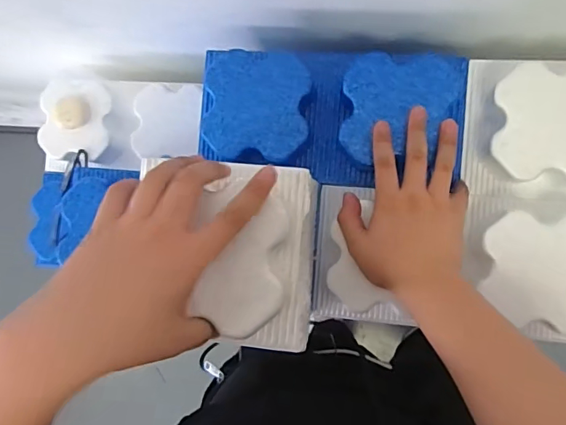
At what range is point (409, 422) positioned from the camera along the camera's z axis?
548 millimetres

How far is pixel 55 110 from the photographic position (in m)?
0.700

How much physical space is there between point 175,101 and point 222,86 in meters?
0.198

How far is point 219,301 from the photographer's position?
0.350 metres

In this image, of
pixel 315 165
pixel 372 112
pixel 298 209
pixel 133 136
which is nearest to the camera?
pixel 298 209

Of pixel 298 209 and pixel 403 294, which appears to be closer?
pixel 298 209

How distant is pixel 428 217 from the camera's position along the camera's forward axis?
0.462 meters

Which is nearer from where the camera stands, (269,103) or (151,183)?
(151,183)

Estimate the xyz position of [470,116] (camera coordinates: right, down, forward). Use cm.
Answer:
(20.8, -10.7, 54.1)

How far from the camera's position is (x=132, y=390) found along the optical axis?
152.9cm

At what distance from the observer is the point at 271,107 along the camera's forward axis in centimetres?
51.7

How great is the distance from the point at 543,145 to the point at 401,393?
1.130 ft

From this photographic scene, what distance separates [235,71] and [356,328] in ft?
3.659

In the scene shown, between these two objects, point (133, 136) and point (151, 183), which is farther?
point (133, 136)

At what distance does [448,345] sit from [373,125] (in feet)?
0.739

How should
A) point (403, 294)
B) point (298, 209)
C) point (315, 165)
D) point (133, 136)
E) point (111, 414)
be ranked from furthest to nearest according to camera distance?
1. point (111, 414)
2. point (133, 136)
3. point (315, 165)
4. point (403, 294)
5. point (298, 209)

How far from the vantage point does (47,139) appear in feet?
2.367

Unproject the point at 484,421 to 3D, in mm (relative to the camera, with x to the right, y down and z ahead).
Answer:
(150, 156, 364)

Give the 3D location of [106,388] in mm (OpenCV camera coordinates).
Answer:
(-561, 559, 1505)

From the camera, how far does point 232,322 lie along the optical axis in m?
0.350

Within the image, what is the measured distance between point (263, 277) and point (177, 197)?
0.282 ft

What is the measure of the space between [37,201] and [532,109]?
67.4cm

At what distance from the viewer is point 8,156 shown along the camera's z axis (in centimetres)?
173.4
